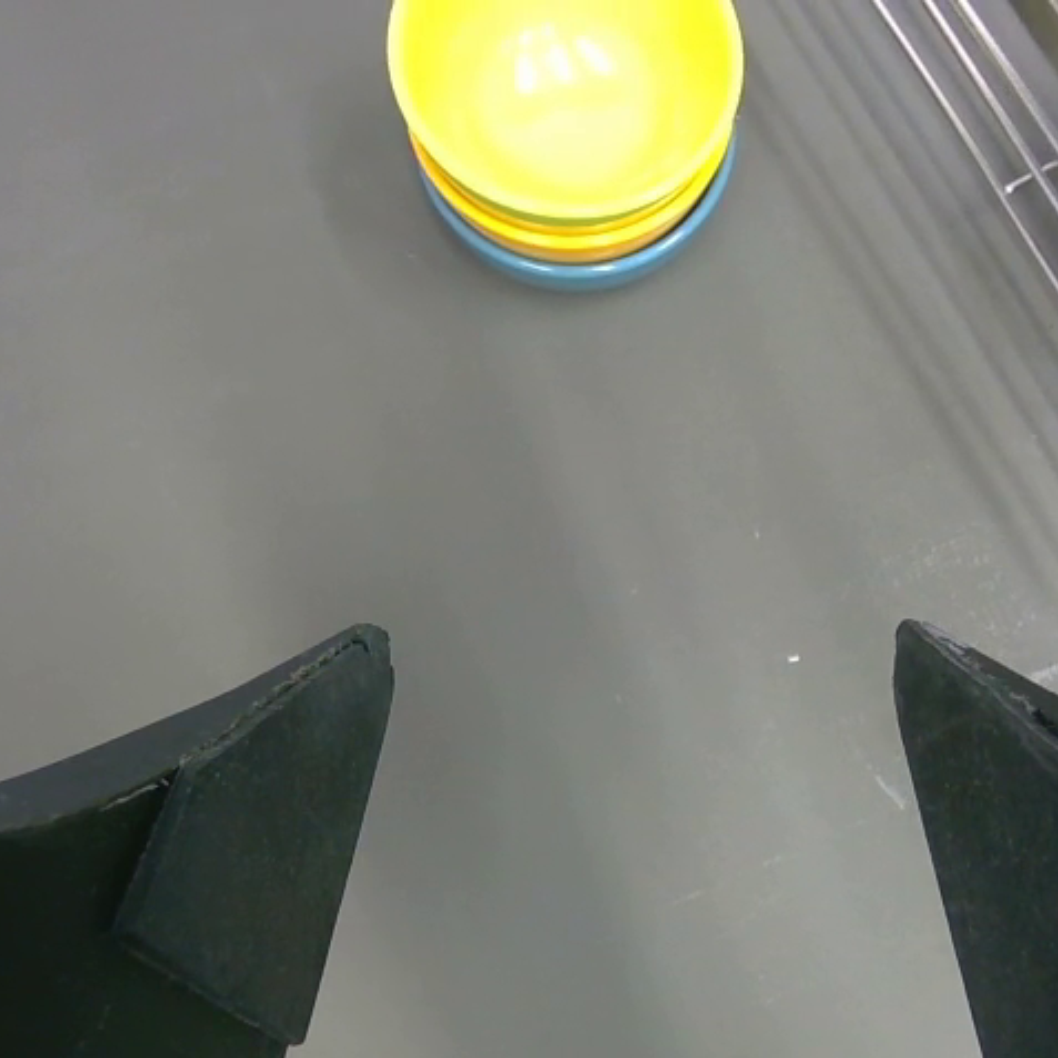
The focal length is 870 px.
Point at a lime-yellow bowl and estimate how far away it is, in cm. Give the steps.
Position in the image: (568, 112)
Edge pixels: (402, 113), (735, 113)
Apparent size = 735 - 402 = 333 px
True size ≈ 10.5 cm
Distance from the camera = focal length * true size / apparent size = 870 * 10.5 / 333 = 27.4 cm
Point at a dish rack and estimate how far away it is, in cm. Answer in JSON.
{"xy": [1043, 176], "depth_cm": 35.3}
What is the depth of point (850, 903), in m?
0.317
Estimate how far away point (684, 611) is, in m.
0.330
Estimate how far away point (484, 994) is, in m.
0.309
